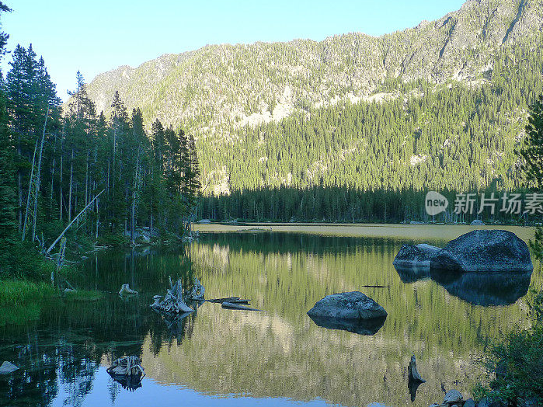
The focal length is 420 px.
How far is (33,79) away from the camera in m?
45.8

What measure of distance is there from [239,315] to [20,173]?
28.7 m

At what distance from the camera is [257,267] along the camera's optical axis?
36.2 m

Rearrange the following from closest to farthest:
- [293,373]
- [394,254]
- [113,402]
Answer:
[113,402]
[293,373]
[394,254]

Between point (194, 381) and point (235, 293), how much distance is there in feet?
43.5

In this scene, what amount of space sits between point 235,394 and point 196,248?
44203 millimetres

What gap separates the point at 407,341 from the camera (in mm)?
16100

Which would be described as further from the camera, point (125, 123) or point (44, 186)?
point (125, 123)

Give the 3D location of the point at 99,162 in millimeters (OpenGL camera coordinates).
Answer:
(-25304, 5988, -62001)

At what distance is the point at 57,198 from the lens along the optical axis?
58504 millimetres

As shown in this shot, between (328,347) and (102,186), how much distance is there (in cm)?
5580

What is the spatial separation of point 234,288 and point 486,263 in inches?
869

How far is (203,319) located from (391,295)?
11473mm

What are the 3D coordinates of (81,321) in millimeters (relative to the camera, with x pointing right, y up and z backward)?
(-8260, -5172, -18446)

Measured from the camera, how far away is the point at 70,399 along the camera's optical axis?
1083cm

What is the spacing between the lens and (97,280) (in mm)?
29186

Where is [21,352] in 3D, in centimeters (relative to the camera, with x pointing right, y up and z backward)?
(-840, -501, -1429)

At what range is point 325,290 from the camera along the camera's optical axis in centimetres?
2587

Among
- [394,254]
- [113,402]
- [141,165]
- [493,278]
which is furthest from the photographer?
[141,165]

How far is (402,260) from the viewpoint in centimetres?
3787

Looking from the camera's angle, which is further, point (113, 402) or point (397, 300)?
point (397, 300)

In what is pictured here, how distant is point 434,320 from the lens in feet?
62.7

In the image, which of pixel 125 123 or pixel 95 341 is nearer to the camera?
pixel 95 341
